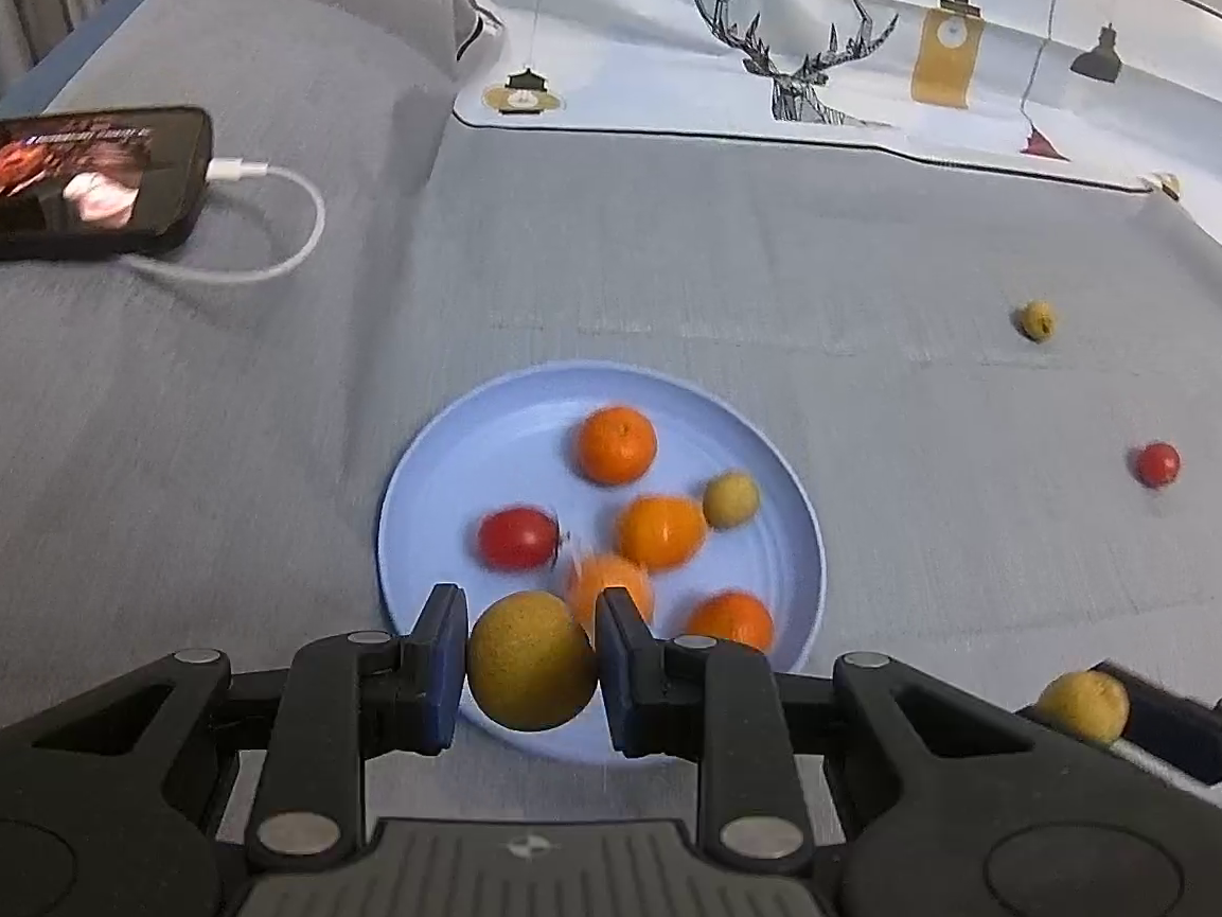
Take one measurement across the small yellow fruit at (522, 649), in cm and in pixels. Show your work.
Real size ≈ 2.3 cm
Endpoints: (498, 601), (559, 724)
Size in the image = √((559 − 498)² + (724 − 601)²) = 137 px
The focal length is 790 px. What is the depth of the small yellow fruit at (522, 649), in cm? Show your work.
Distance = focal length × real size / size in the image = 790 × 2.3 / 137 = 13.3 cm
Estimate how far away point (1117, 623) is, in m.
0.35
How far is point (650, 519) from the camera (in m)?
0.34
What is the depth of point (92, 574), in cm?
20.2
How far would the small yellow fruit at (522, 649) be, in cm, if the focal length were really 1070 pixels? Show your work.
Distance = focal length × real size / size in the image = 1070 × 2.3 / 137 = 18.0 cm
